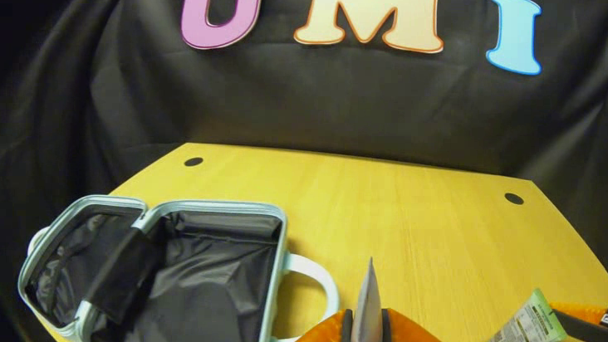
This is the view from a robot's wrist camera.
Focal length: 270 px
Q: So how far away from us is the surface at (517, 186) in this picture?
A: roughly 21.8 inches
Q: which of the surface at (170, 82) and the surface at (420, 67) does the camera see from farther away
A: the surface at (170, 82)
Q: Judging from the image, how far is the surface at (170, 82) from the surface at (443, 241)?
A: roughly 33.2 inches
